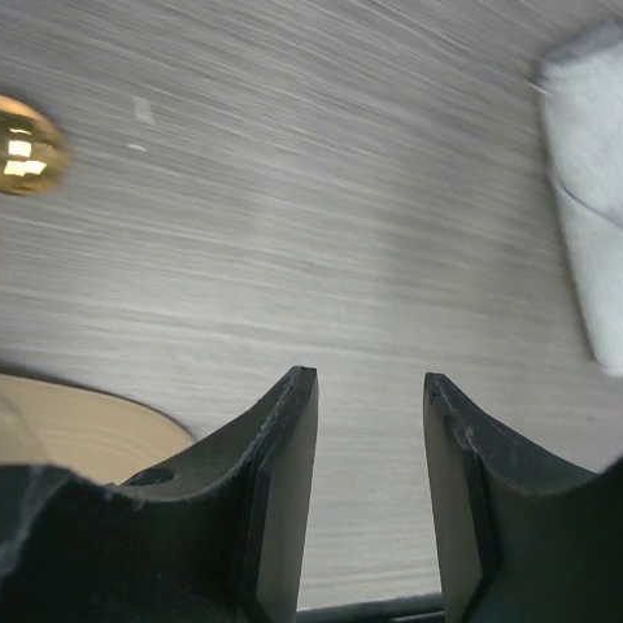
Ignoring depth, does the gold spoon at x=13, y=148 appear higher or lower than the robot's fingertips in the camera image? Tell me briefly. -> The gold spoon at x=13, y=148 is higher in the camera image.
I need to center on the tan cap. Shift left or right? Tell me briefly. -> Left!
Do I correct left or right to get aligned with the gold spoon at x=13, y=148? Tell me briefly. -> Left for the gold spoon at x=13, y=148.
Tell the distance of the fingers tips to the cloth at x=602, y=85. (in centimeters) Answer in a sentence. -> Distance is 27.0 cm.
